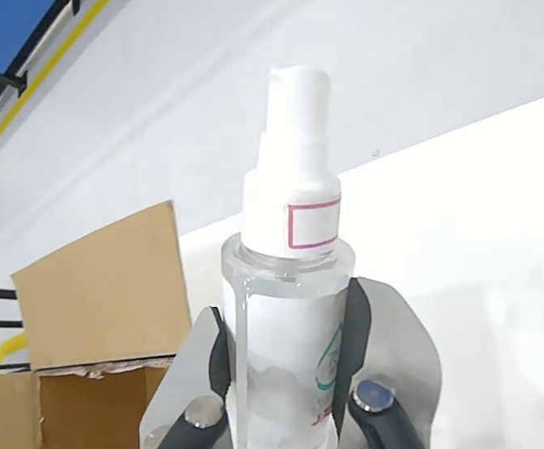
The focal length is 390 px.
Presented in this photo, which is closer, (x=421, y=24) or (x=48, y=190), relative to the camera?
(x=421, y=24)

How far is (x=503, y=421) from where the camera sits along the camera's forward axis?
0.929ft

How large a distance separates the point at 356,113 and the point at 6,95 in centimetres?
286.0

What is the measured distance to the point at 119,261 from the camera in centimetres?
35.3

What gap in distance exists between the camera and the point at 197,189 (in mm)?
1558

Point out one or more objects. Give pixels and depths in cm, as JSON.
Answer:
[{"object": "spray bottle", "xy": [295, 255], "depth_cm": 9.7}]

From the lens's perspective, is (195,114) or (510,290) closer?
(510,290)

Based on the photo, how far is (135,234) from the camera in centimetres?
33.8

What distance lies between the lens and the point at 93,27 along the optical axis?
2.390 metres

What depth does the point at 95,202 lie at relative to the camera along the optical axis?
2052 millimetres

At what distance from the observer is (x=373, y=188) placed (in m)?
0.402

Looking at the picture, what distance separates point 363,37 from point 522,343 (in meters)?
1.116

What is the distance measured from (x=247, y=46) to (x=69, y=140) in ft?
4.379

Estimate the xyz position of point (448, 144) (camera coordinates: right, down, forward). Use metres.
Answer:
(0.159, -0.070, 0.362)

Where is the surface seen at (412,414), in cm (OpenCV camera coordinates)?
(3.1, 4.3, 8.0)

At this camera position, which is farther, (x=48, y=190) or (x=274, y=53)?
(x=48, y=190)

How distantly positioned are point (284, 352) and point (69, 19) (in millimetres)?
3072

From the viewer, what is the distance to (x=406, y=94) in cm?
107.4
